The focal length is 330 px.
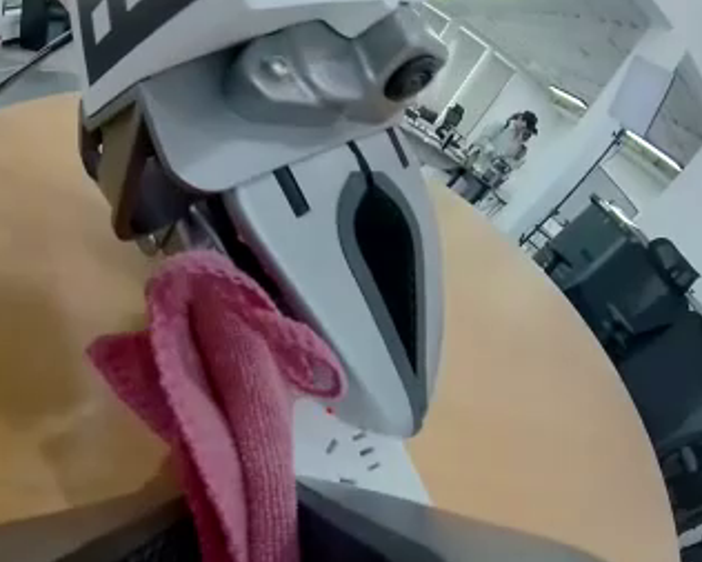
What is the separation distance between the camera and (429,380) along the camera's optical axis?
124 mm

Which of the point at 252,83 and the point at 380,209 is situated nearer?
the point at 252,83

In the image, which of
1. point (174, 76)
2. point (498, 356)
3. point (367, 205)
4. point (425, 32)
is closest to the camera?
point (174, 76)

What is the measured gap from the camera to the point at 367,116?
102 mm

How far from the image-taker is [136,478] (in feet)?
0.313

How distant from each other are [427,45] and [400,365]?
99mm

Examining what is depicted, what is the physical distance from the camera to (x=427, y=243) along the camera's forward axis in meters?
0.133

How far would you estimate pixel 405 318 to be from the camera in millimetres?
125

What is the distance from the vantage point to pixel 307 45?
0.080 meters

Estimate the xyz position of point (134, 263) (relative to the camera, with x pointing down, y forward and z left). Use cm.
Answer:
(-1.2, 16.1, 11.9)

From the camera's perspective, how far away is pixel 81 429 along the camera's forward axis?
9.1 centimetres

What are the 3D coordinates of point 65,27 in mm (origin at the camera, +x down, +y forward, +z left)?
(-2750, 2208, 2677)

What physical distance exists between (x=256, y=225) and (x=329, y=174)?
30 mm

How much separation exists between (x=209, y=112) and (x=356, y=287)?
2.48 inches

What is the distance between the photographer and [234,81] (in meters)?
0.075

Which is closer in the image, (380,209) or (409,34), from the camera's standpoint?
(409,34)

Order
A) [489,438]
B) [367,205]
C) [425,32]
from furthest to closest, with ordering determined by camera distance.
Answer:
[489,438] > [367,205] > [425,32]

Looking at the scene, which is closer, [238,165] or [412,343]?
[238,165]

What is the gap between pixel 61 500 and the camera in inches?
2.81

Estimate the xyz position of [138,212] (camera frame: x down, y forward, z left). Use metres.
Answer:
(-0.024, 0.093, 0.067)

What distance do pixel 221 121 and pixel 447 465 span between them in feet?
0.674

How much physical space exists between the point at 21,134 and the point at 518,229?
107.17 inches

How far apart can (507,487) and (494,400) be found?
0.230 ft
